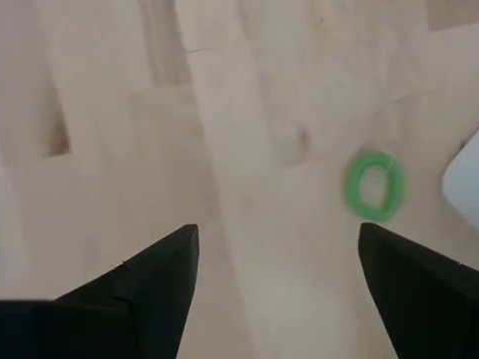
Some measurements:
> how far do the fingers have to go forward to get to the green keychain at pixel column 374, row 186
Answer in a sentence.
The remaining forward travel before the fingers are even with the green keychain at pixel column 374, row 186 is 137 millimetres.
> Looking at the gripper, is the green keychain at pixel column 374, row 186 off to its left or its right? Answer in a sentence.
With the gripper as reference, the green keychain at pixel column 374, row 186 sits to the right.
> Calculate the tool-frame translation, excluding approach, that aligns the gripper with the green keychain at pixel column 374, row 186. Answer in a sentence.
Aligning the claw with the green keychain at pixel column 374, row 186 in the tool frame takes 89 millimetres to the right and 37 millimetres down.
